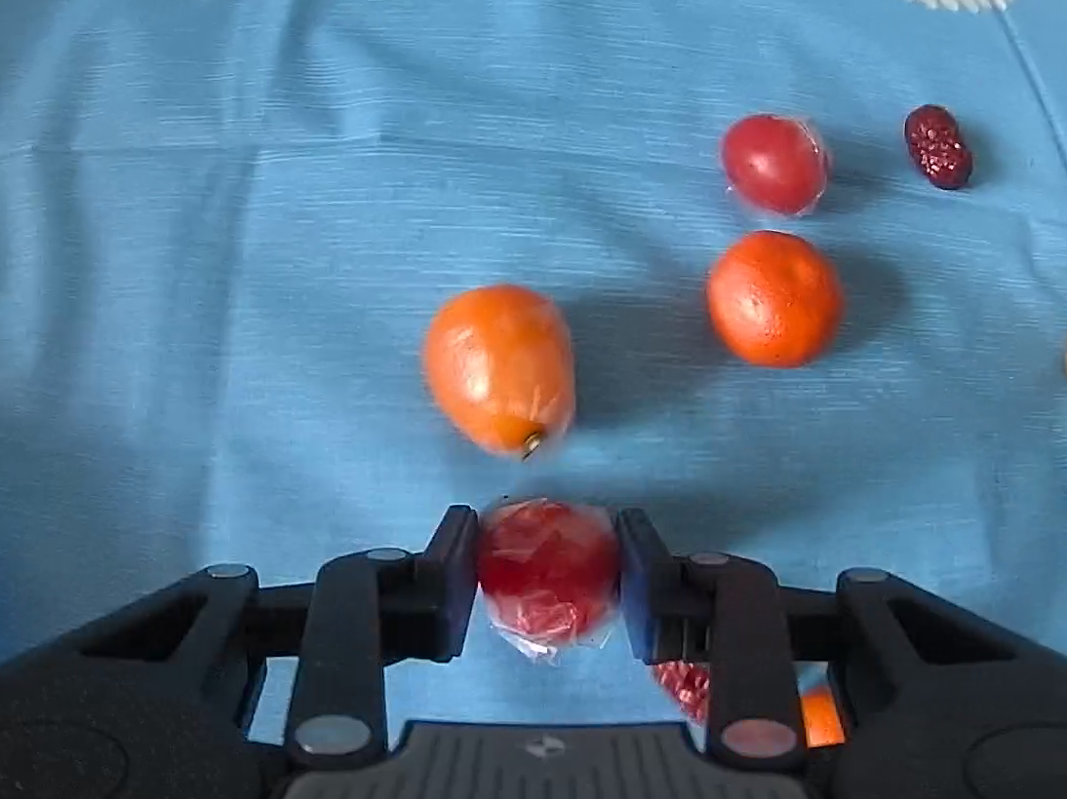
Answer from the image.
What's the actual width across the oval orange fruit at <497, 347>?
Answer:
3.5 cm
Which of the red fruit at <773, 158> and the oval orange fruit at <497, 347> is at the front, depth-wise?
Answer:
the oval orange fruit
